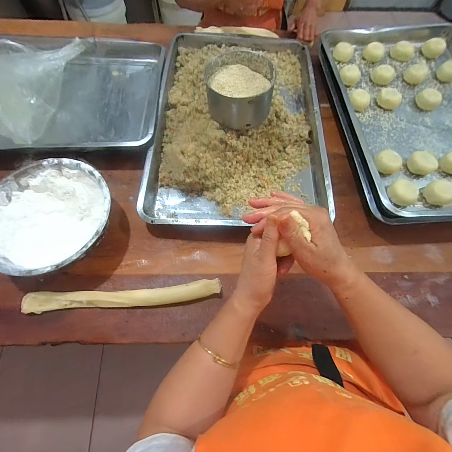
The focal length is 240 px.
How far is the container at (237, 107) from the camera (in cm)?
49.5
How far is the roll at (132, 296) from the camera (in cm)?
43.8
